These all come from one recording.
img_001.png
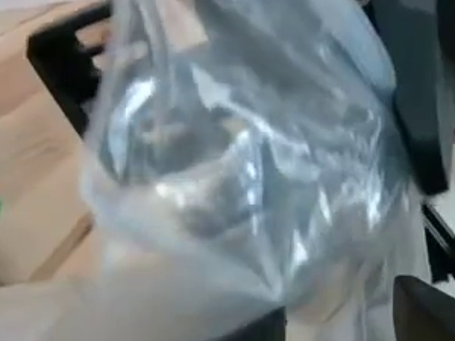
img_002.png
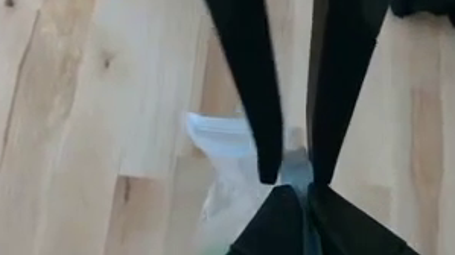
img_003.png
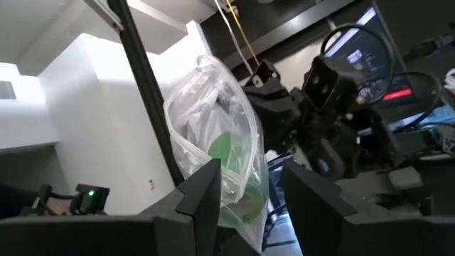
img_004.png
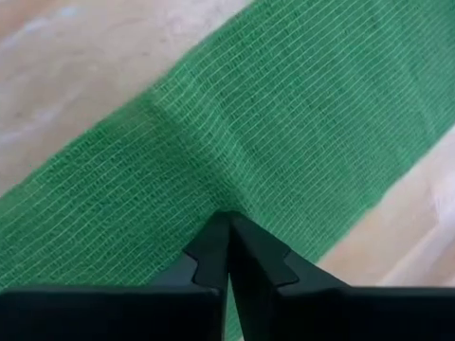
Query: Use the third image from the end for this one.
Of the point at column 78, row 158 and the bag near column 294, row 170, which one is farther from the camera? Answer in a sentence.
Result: I think the point at column 78, row 158.
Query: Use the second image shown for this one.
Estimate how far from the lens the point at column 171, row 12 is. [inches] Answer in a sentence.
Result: The camera is 17.3 inches from the point at column 171, row 12.
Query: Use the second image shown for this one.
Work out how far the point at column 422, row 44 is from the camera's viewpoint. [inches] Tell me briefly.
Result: Estimated at 17.4 inches.
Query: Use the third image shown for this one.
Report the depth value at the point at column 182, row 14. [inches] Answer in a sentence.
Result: The camera is 123.2 inches from the point at column 182, row 14.
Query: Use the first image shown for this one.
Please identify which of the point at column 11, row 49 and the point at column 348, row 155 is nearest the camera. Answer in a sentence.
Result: It's the point at column 348, row 155.
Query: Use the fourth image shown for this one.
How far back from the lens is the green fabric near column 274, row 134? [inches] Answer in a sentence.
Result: The green fabric near column 274, row 134 sits about 4.4 inches away.
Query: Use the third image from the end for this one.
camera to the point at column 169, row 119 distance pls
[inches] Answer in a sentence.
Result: It's roughly 16.1 inches from the lens.
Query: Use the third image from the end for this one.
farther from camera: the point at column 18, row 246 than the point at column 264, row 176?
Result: yes
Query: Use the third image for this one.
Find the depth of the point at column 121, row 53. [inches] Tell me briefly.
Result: 113.8 inches.
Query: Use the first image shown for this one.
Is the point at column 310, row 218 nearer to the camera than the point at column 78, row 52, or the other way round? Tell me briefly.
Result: the point at column 310, row 218
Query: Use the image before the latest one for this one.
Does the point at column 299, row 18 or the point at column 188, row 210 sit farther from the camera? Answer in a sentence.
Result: The point at column 299, row 18 is the farther one.
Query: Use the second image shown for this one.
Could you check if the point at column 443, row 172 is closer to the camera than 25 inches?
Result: yes
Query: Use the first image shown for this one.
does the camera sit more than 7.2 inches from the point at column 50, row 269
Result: yes
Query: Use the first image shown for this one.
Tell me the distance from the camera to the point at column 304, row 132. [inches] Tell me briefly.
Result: Somewhere near 2.8 inches.
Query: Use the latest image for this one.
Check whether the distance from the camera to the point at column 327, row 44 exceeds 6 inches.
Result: no
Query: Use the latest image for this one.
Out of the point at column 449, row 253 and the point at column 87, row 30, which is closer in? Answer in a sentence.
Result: The point at column 87, row 30 is the nearer one.
